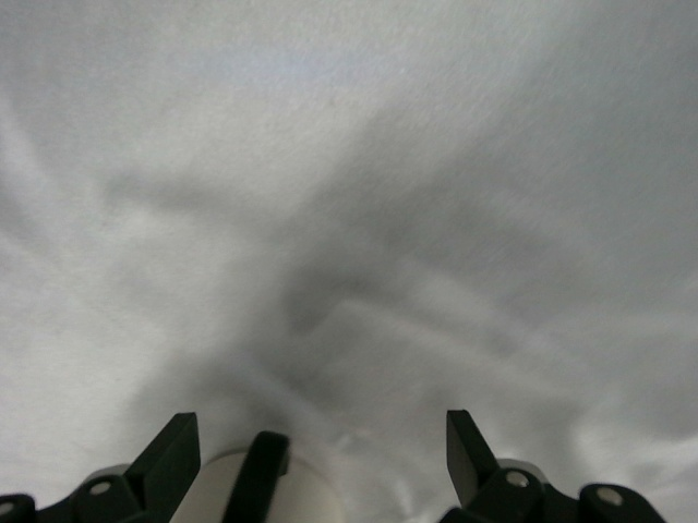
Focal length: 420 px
1. How much distance separates the camera from the handle near (254, 474) (cm)? No need to be exact. Just the number.
21
2. please estimate depth for point (94, 144)
(in cm) No need to be exact. Just the number.
17
3. I want to know how far point (89, 478) is from the camera. (in cm) No need to be exact. Just the number.
10
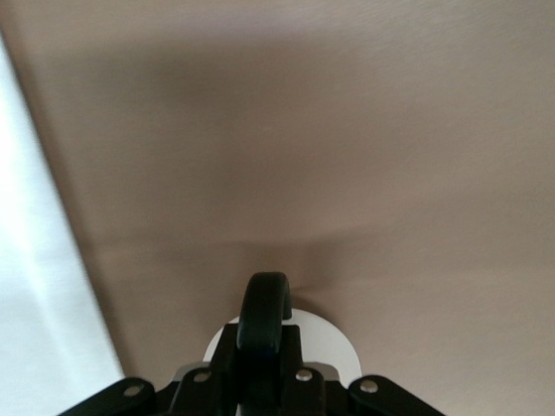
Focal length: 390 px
4. How much distance separates the camera from the white mug near (330, 346) (cm)? No need to be exact. Just the number.
19
5. please estimate depth for point (99, 40)
(in cm) No need to be exact. Just the number.
17
6. I want to know how far point (210, 308) is from the camera. (in cm) No need to be exact. Just the number.
22
